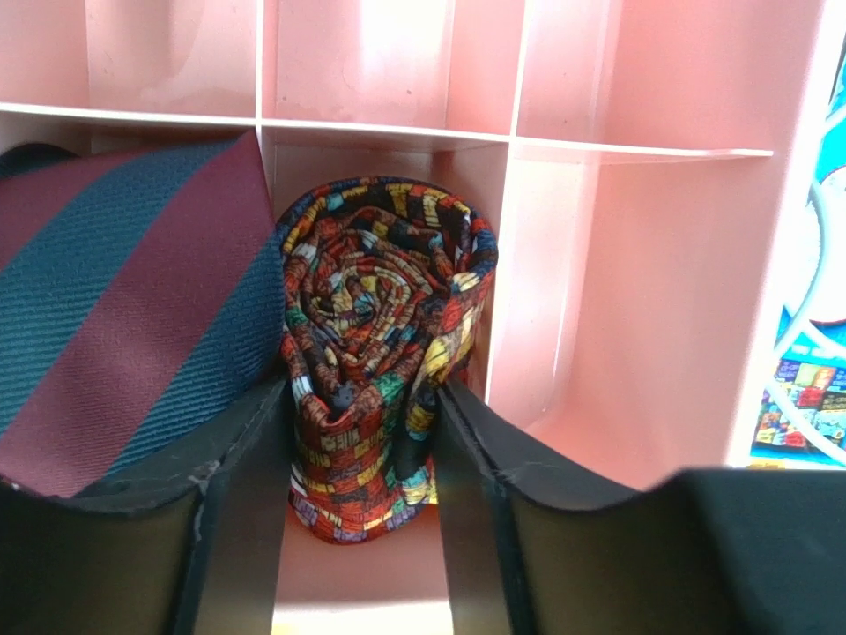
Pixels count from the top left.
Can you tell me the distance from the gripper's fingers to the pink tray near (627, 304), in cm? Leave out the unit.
9.7
